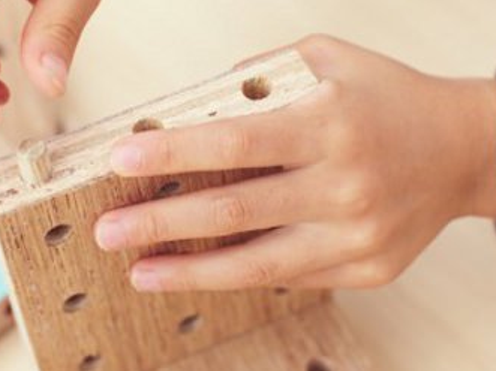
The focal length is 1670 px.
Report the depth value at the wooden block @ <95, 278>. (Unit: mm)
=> About 547 mm.
